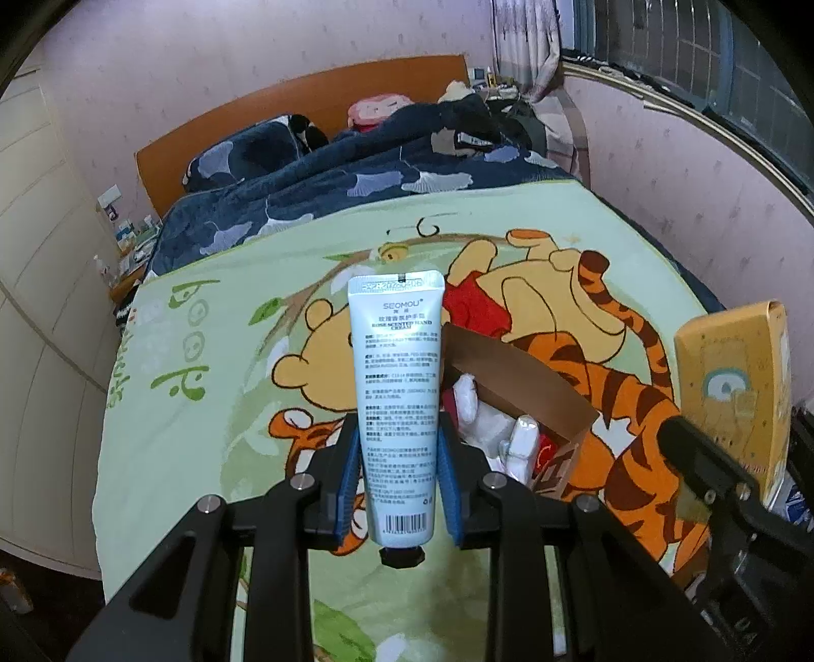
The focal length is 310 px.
<question>From where the camera stands, is the open brown cardboard container or the green cartoon-printed blanket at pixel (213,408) closer? Answer in JSON.</question>
<answer>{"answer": "open brown cardboard container"}</answer>
<question>60 millimetres: is the pale blue plastic hand-cream tube wider than that? Answer in JSON.</question>
<answer>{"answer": false}</answer>
<question>Let me check the distance from the open brown cardboard container at pixel (528,402) to the green cartoon-printed blanket. (in millimetres) Answer in JSON.</question>
<answer>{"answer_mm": 573}</answer>
<question>What distance is the pale blue plastic hand-cream tube from the camera at? (in millimetres) Answer in JSON.</question>
<answer>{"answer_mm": 106}</answer>
